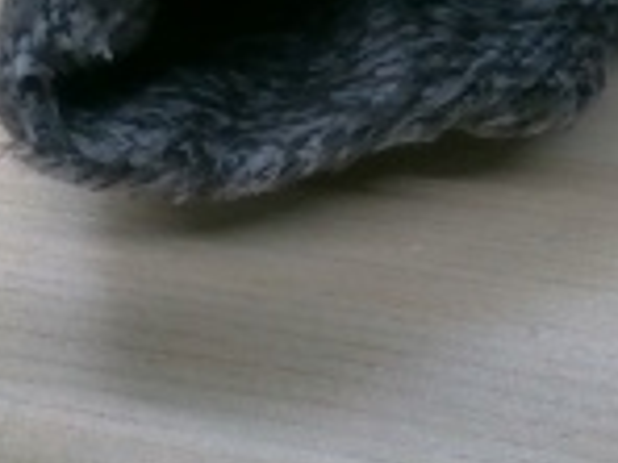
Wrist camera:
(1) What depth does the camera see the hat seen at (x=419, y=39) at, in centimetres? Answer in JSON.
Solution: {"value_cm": 10.6}
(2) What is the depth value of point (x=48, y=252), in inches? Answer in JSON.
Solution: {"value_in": 4.8}
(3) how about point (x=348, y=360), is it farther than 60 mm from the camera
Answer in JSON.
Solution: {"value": true}
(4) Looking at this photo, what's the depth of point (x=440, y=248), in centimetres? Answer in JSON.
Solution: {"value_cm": 12.1}
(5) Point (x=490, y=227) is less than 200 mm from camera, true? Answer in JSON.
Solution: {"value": true}
